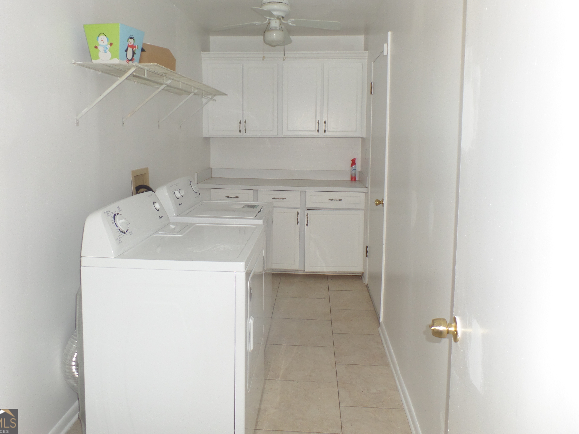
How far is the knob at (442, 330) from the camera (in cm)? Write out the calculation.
Endpoints: (430, 328), (457, 328)
Real span ≈ 7.1 cm
Span in pixels = 457 − 430 = 27 px
Focal length ≈ 450 px
Distance from the camera = focal length × real span ÷ span in pixels = 450 × 7.1 ÷ 27 = 118.3 cm
